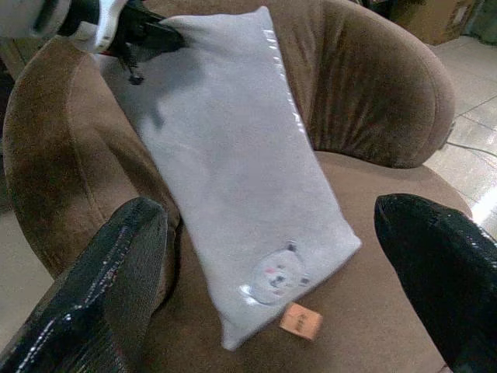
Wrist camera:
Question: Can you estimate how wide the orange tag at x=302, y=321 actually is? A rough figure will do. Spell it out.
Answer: Five centimetres

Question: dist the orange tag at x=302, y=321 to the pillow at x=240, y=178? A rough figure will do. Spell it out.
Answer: Twenty-two centimetres

